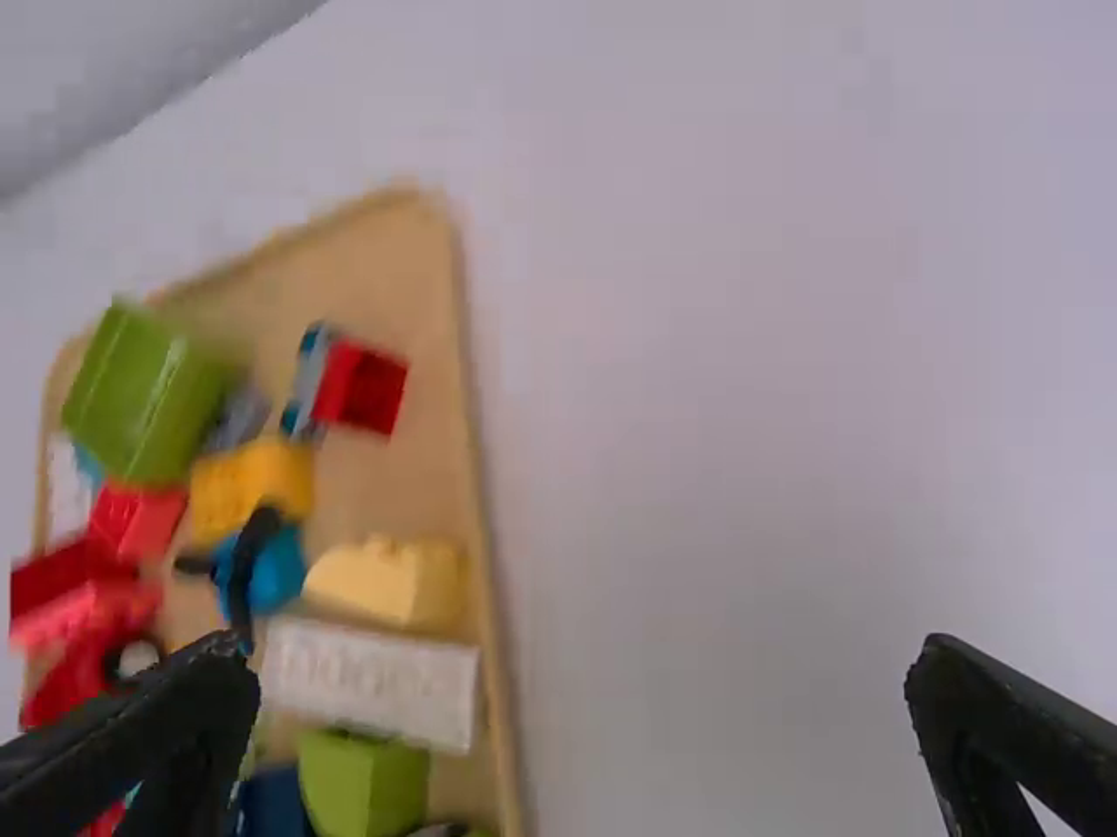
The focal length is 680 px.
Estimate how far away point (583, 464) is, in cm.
23.6
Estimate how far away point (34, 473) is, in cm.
37.9
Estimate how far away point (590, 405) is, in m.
0.239
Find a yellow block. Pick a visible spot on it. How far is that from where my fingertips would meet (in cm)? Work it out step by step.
Where the fingertips would meet: pixel (576, 672), depth ~ 9.5 cm
Yellow block: pixel (269, 469), depth ~ 27.3 cm
Forward = object depth - fingertip depth = 27.3 - 9.5 = 17.8 cm
Right of the fingertips ~ -12.2 cm
Down from the fingertips ~ -1.6 cm
Straight-line distance = sqrt(forward**2 + right**2 + down**2) = sqrt(17.8**2 + (-12.2)**2 + (-1.6)**2) = 21.6 cm
